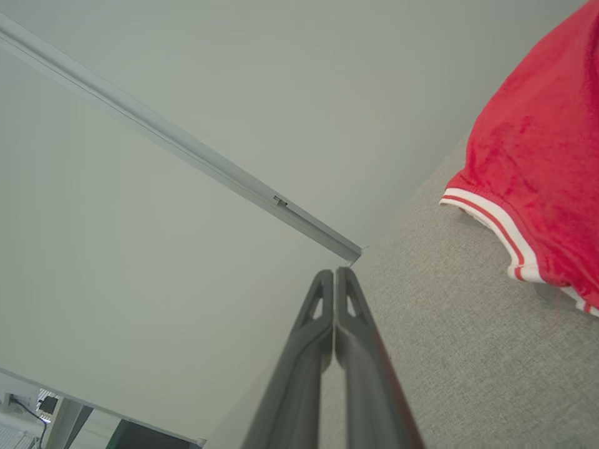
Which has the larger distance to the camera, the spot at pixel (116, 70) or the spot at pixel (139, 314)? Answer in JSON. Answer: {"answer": "spot at pixel (139, 314)"}
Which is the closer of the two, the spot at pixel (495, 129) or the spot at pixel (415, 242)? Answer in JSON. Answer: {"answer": "spot at pixel (495, 129)"}
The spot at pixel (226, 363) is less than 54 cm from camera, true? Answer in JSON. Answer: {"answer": false}
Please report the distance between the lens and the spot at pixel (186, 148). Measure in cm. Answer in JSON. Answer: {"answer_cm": 73.2}
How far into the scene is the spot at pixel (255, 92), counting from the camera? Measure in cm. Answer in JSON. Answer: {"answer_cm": 67.5}
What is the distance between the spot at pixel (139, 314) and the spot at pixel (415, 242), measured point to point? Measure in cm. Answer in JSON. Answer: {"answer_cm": 87.7}
